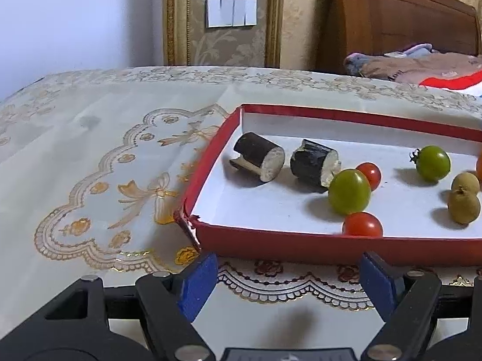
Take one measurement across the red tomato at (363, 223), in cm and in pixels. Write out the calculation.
Physical size ≈ 2.6 cm
Edge pixels: (343, 222), (381, 225)
Apparent size = √((381 − 343)² + (225 − 222)²) = 38 px
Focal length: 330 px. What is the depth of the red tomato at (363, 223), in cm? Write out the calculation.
Depth = focal length × physical size ÷ apparent size = 330 × 2.6 ÷ 38 = 22.6 cm
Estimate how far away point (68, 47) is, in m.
0.692
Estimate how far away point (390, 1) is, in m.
1.306
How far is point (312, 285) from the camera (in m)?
0.196
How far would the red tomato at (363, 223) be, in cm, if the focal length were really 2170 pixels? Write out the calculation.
Depth = focal length × physical size ÷ apparent size = 2170 × 2.6 ÷ 38 = 148.5 cm
